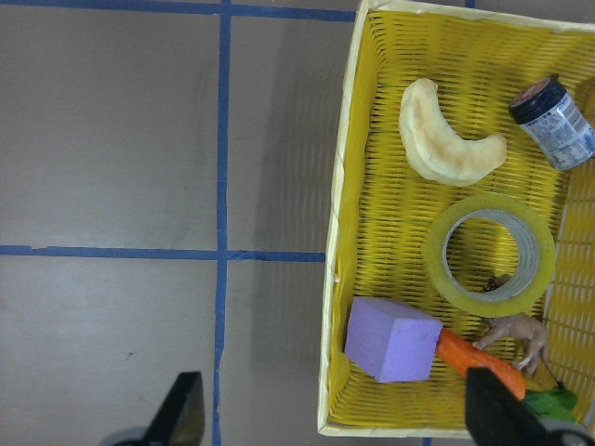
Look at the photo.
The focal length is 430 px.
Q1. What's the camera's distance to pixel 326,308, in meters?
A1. About 0.377 m

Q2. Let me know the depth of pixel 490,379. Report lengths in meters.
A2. About 0.133 m

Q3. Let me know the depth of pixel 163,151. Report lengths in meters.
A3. About 0.421 m

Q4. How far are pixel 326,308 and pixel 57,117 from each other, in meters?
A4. About 0.312 m

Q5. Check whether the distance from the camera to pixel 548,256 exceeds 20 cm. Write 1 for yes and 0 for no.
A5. 1

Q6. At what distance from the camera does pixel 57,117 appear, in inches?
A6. About 16.2 in

